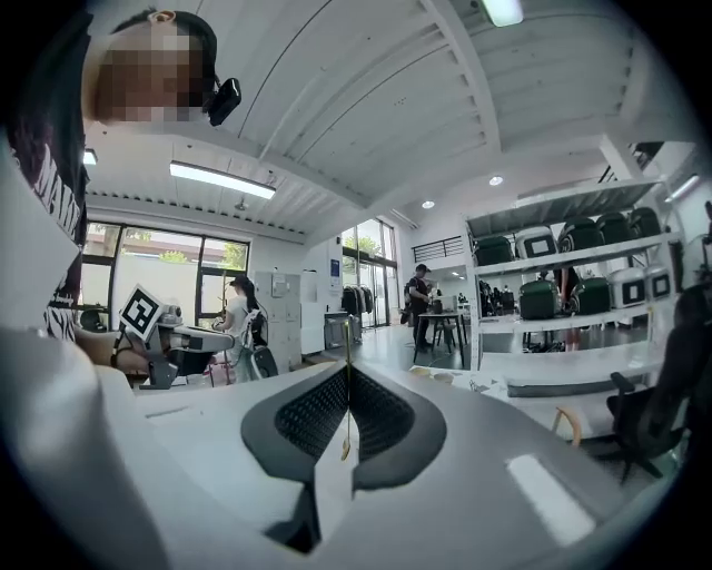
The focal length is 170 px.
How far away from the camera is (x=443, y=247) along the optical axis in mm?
6663

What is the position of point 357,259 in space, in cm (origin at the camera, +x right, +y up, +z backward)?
(12.4, 70.5, -548.6)

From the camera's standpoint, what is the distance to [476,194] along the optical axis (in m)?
5.283

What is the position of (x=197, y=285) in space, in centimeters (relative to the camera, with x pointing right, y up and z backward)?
(-288.6, -7.7, -244.7)

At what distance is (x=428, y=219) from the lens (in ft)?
22.864

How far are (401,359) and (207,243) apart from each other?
4.154 m

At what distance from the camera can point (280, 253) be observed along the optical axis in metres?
3.515

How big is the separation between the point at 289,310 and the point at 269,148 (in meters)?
2.552

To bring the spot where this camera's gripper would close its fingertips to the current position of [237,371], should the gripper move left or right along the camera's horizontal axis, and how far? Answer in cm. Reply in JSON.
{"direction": "left", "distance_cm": 124.1}

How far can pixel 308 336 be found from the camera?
3.167 metres

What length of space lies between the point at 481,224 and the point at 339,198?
176.7 centimetres

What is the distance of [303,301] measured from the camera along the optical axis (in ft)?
10.762

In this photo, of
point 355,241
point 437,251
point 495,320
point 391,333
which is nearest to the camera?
point 495,320

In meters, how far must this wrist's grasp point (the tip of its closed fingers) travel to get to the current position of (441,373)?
1.031

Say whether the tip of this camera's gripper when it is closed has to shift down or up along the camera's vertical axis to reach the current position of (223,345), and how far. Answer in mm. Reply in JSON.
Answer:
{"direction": "down", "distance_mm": 53}

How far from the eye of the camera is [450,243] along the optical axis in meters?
6.446

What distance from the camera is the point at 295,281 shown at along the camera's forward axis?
3177 mm

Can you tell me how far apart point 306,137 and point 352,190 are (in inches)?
41.52

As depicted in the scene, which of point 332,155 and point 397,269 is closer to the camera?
point 332,155

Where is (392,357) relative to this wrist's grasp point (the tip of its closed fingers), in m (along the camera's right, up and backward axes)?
(0.648, -1.230, -2.533)

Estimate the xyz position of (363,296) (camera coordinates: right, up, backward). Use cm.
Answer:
(26.6, -43.7, -476.9)

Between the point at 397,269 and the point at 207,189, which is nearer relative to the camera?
the point at 207,189

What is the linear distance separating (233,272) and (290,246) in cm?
136.5

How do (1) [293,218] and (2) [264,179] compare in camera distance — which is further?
(1) [293,218]

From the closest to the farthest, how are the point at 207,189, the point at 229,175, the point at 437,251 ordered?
1. the point at 229,175
2. the point at 207,189
3. the point at 437,251

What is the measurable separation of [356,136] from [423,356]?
3.142 metres

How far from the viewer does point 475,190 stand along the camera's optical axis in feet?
17.373
